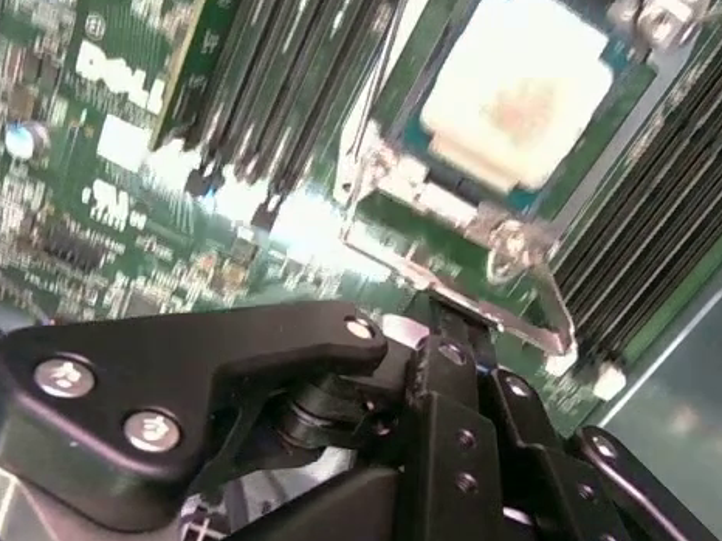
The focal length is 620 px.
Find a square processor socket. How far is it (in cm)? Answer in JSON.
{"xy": [522, 82], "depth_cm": 17.1}
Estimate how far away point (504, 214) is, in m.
0.193
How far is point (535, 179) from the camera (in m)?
0.186
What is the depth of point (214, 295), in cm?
21.4
